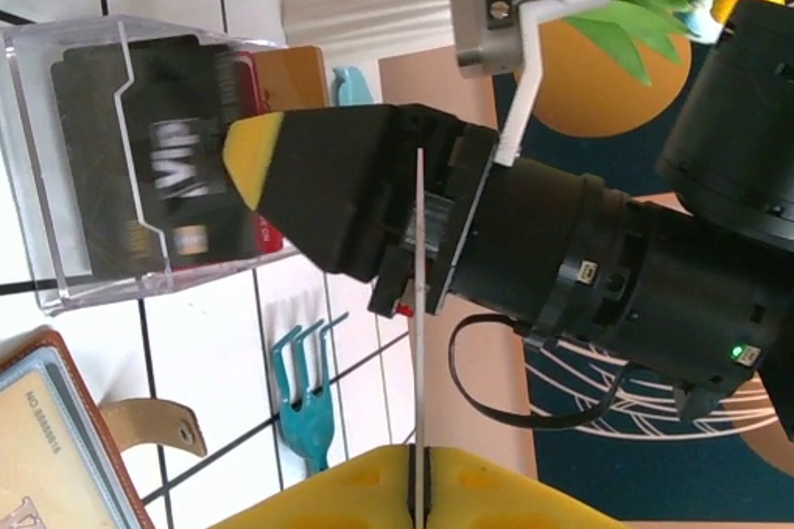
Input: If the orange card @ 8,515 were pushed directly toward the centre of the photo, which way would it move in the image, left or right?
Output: right
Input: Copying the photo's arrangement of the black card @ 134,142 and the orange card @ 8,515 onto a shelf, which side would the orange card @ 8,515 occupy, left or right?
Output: left
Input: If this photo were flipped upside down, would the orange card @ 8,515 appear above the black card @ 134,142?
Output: yes
